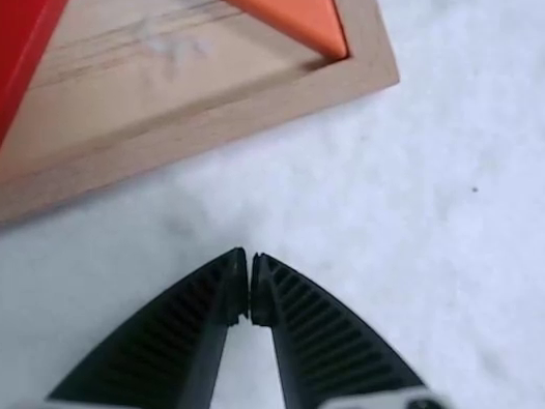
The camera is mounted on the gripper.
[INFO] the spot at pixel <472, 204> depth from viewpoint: 155 millimetres
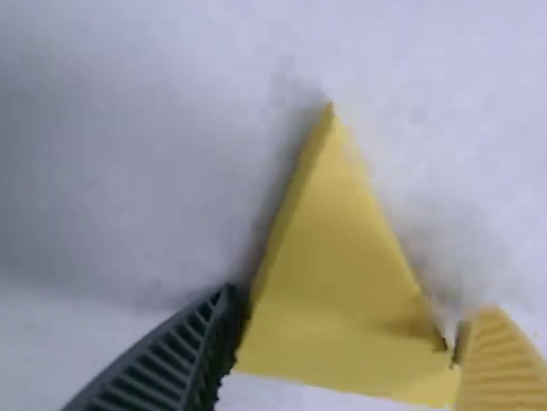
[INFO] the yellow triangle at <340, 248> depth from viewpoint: 105 millimetres
